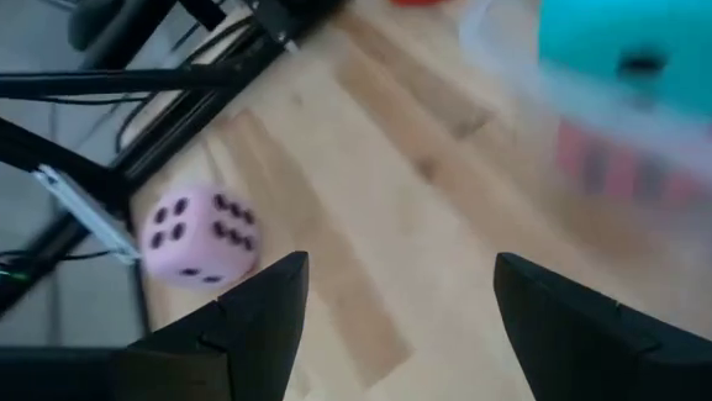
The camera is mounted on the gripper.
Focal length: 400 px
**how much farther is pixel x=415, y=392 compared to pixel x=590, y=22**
12.9 centimetres

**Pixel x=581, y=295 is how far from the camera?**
7.7 centimetres

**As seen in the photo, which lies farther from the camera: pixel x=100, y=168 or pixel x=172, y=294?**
Pixel x=100, y=168

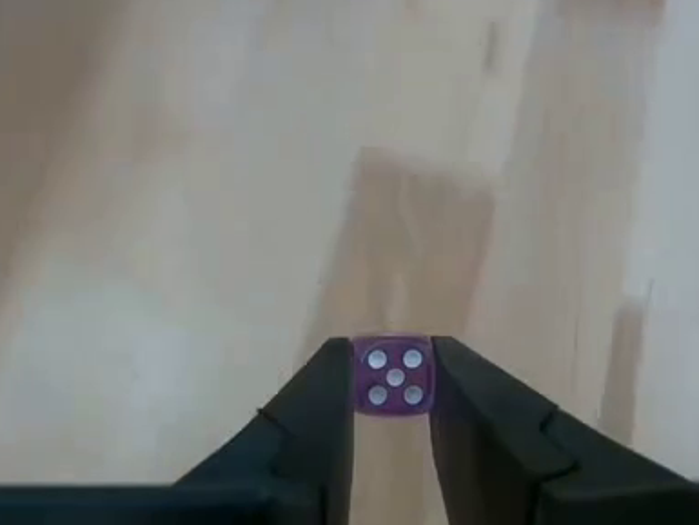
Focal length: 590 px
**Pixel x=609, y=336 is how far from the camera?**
17.8 centimetres

